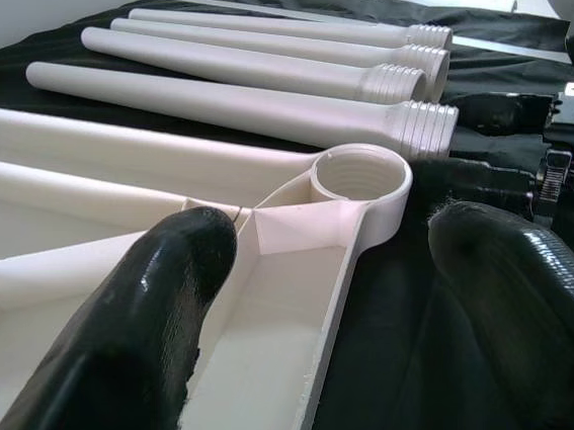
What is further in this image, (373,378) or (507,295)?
(373,378)

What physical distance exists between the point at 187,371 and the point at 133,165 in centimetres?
22.9

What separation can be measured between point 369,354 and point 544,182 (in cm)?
13.2

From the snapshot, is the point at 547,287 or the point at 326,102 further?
the point at 326,102

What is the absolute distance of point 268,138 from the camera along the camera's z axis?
325 millimetres

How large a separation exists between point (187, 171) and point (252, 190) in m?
0.045

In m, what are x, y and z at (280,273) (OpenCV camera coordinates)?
(-0.003, 0.030, 0.213)

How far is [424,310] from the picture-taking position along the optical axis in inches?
7.96

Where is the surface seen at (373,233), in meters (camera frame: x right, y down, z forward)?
(0.047, 0.010, 0.225)

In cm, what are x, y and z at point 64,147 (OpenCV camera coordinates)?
(-15.5, -4.7, 28.8)

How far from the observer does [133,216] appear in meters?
0.236

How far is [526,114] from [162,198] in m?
0.231

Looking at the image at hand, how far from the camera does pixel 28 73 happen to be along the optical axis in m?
0.405

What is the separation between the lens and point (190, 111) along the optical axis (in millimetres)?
345

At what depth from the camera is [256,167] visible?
0.255 metres

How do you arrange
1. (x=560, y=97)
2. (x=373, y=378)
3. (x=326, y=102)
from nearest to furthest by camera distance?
(x=373, y=378), (x=560, y=97), (x=326, y=102)

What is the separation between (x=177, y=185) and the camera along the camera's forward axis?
10.83 inches

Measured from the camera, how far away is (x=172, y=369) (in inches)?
2.62

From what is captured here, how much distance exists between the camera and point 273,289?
0.674 ft

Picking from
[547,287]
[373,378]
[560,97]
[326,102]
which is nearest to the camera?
[547,287]

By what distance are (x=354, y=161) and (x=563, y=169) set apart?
0.112 metres

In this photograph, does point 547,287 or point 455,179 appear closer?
point 547,287

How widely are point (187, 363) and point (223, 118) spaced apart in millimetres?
279
